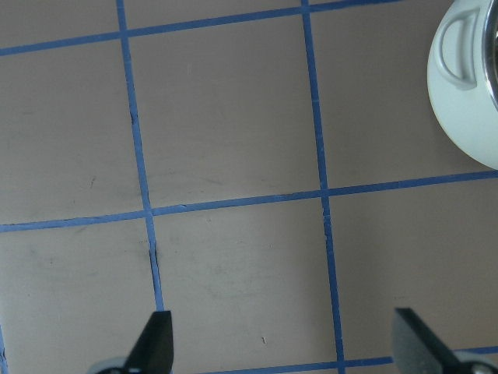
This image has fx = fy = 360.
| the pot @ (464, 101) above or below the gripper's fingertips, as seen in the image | above |
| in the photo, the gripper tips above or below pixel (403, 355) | above |
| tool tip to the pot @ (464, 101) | 33.0 cm |
